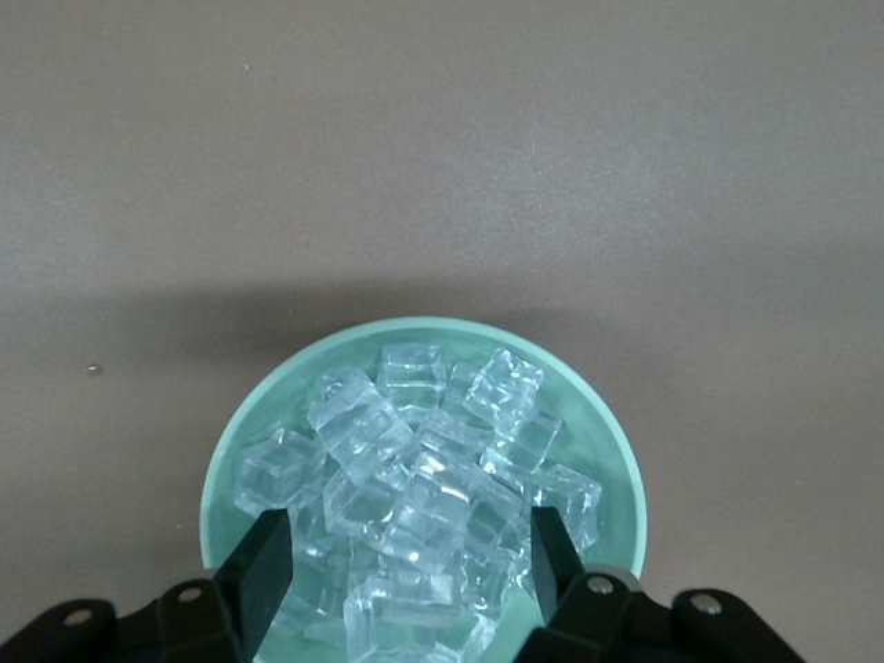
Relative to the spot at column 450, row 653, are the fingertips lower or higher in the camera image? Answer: higher
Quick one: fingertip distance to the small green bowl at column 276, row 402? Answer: about 5.6 cm
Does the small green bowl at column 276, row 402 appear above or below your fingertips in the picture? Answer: above
